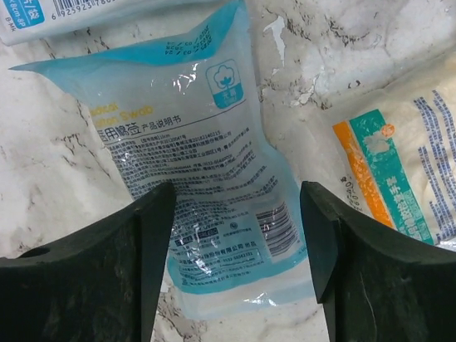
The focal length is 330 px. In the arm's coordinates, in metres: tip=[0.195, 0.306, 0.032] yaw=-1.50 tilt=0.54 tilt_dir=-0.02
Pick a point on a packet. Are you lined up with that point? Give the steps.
Packet: at (172, 101)
Where the gripper would land: (237, 186)
Offset right in the picture ≈ -0.024 m
Offset up in the picture ≈ 0.043 m
Picture right, in the arm's axes = (cos(yaw), sin(yaw)) = (cos(-1.50), sin(-1.50)) = (0.071, -0.997)
Picture up, in the arm's axes = (-sin(yaw), cos(yaw)) = (0.997, 0.071)
Move = offset right · picture right + offset up · picture up = -0.024 · (0.071, -0.997) + 0.043 · (0.997, 0.071) = (0.041, 0.027) m
New position = tip + move = (0.195, 0.306) + (0.041, 0.027) = (0.236, 0.333) m
Length of the move = √(0.041² + 0.027²) = 0.049 m
Lined up (within 0.02 m)? 0.049 ≥ 0.02, so no
